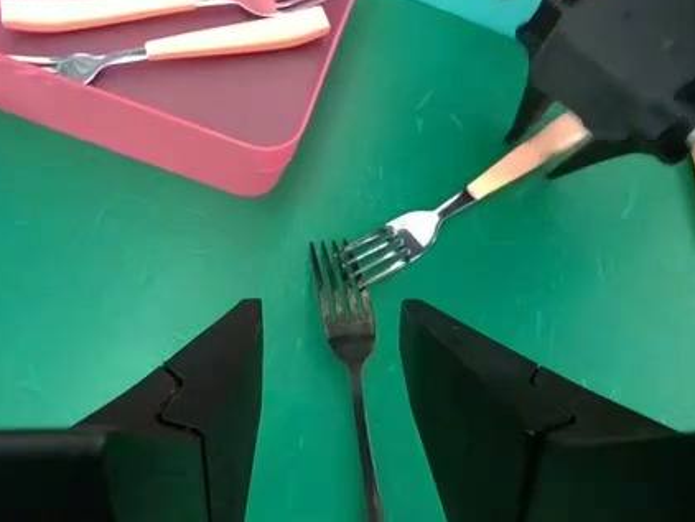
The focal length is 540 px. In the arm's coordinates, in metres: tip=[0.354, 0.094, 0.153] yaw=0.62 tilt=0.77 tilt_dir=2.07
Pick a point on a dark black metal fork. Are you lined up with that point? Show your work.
Dark black metal fork: at (346, 305)
Where the gripper would land if lowered straight down: (268, 403)
Error right in the image ≈ 0.038 m
Error up in the image ≈ 0.047 m
Image right, in the arm's axes = (cos(yaw), sin(yaw)) = (cos(0.62), sin(0.62)) = (0.814, 0.581)
Image up, in the arm's axes = (-sin(yaw), cos(yaw)) = (-0.581, 0.814)
Move = error right · image right + error up · image up = 0.038 · (0.814, 0.581) + 0.047 · (-0.581, 0.814) = (0.004, 0.060) m
Target = tip + move = (0.354, 0.094) + (0.004, 0.060) = (0.358, 0.154) m
Distance to move = √(0.004² + 0.060²) = 0.060 m
Lined up (within 0.02 m)? 0.060 ≥ 0.02, so no
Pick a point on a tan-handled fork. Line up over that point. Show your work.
Tan-handled fork: at (32, 13)
Where the gripper would land if lowered straight down: (268, 403)
Error right in the image ≈ -0.139 m
Error up in the image ≈ 0.206 m
Image right, in the arm's axes = (cos(yaw), sin(yaw)) = (cos(0.62), sin(0.62)) = (0.814, 0.581)
Image up, in the arm's axes = (-sin(yaw), cos(yaw)) = (-0.581, 0.814)
Move = error right · image right + error up · image up = -0.139 · (0.814, 0.581) + 0.206 · (-0.581, 0.814) = (-0.233, 0.087) m
Target = tip + move = (0.354, 0.094) + (-0.233, 0.087) = (0.121, 0.181) m
Distance to move = √((-0.233)² + 0.087²) = 0.249 m
Already lined up (within 0.02 m)? 0.249 ≥ 0.02, so no
